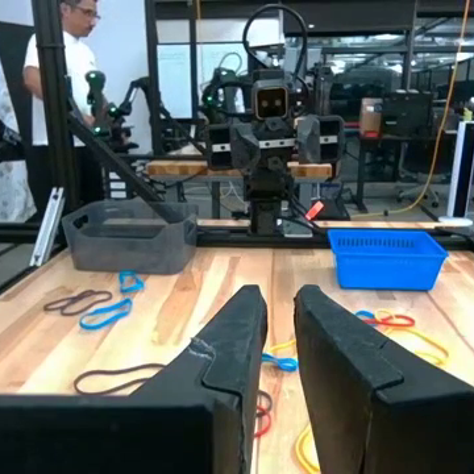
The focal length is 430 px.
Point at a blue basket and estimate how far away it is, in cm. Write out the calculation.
Location: (387, 258)
Edges: (335, 258), (443, 261)
Span in the image = sqrt((443 - 335)^2 + (261 - 258)^2) = 108 px
Physical span ≈ 14.1 cm
Distance from the camera = focal length * physical span / span in the image = 430 * 14.1 / 108 = 56.1 cm
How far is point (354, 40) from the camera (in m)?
4.039
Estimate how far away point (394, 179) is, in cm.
397.3
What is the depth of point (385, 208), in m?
3.906
